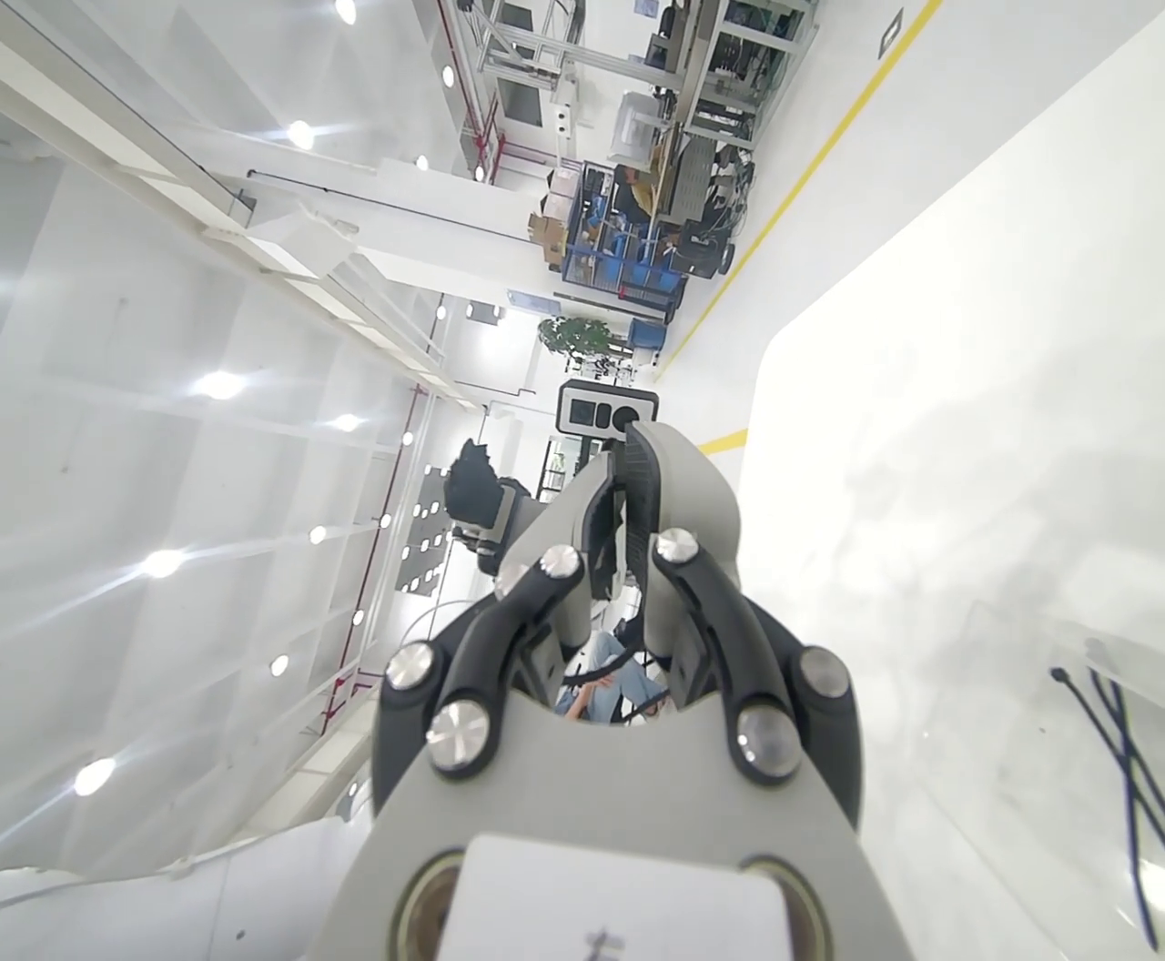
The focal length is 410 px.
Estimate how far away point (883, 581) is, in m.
0.280
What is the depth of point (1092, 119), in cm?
21.7
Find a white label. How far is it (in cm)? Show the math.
Position in the image: (528, 899)
Opposite edges: (454, 897), (782, 897)
Size in the image = 782 - 454 = 328 px
True size ≈ 3.6 cm
Depth = focal length · true size / size in the image = 410 · 3.6 / 328 = 4.5 cm
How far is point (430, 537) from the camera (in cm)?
656.8
